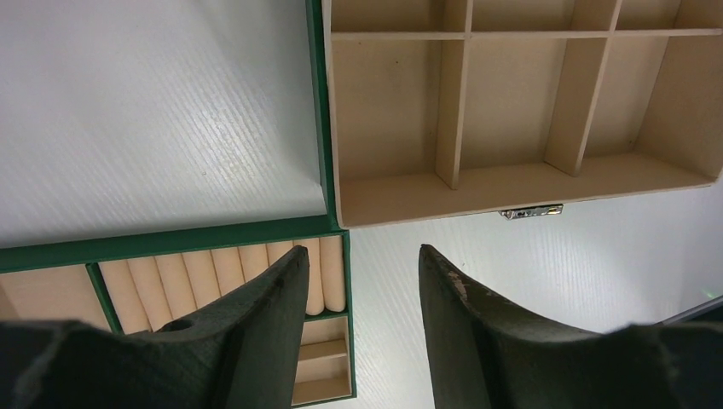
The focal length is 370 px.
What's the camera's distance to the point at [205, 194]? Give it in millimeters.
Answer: about 222 mm
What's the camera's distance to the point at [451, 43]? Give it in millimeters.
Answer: about 195 mm
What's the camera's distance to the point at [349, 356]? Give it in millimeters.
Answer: about 274 mm
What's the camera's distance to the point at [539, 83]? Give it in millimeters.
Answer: about 231 mm
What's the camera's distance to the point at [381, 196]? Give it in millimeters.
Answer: about 209 mm
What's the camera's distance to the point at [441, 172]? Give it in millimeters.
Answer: about 227 mm
